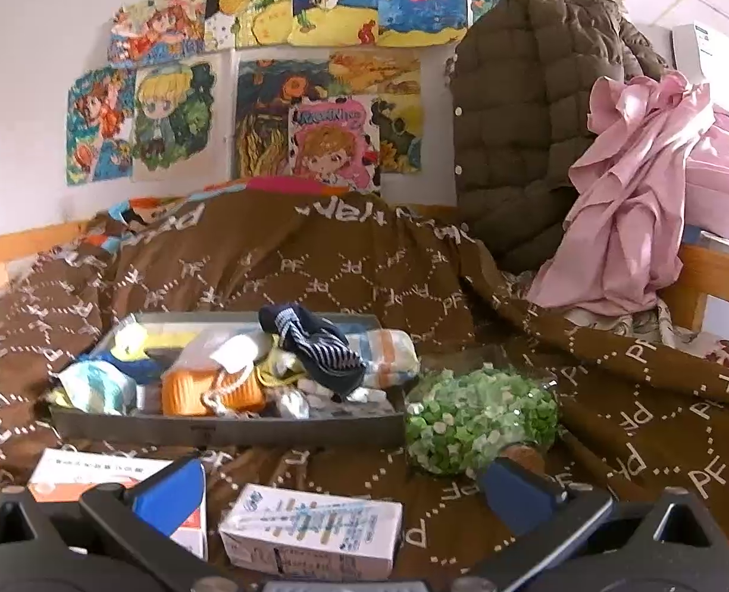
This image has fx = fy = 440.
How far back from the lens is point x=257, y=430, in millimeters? Around 368 mm.
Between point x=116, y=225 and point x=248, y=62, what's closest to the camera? Looks like point x=116, y=225.
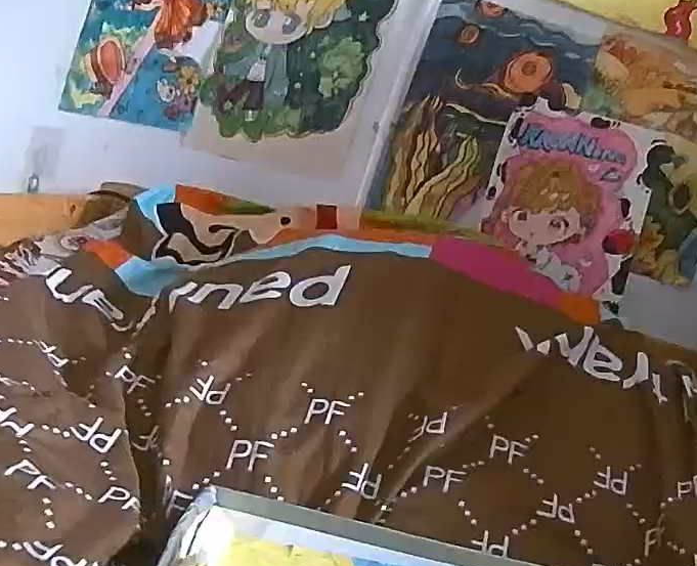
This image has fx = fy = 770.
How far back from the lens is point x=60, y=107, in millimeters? Around 1247 mm.
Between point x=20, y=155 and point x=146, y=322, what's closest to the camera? Looks like point x=146, y=322.
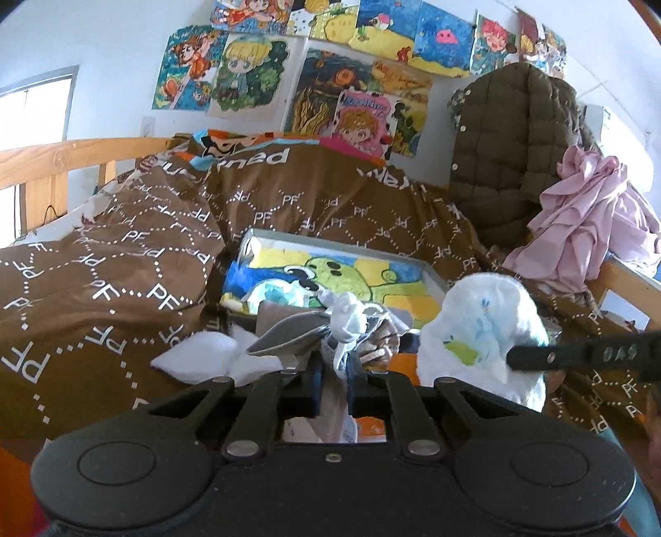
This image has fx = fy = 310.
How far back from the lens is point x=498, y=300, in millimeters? Around 195 mm.
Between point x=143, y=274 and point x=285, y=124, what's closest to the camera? Looks like point x=143, y=274.
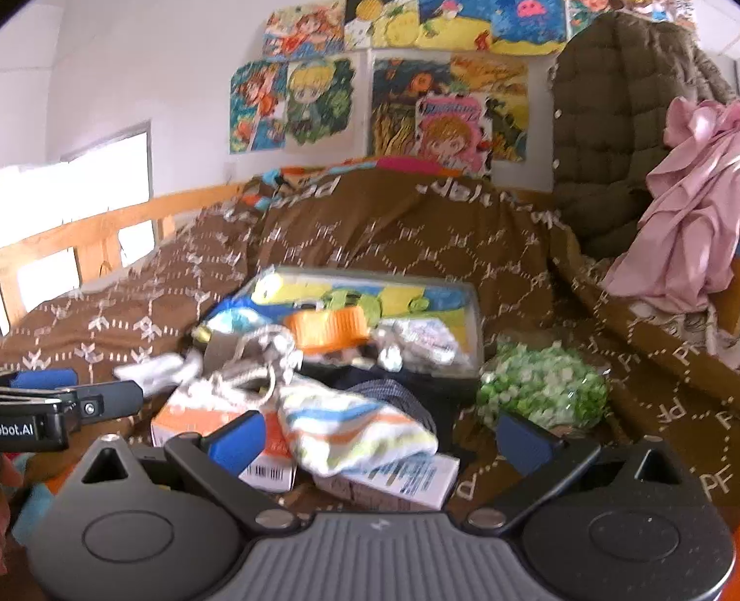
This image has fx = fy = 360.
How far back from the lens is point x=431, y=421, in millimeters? Around 342 mm.
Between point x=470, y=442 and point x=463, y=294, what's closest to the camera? Looks like point x=470, y=442.
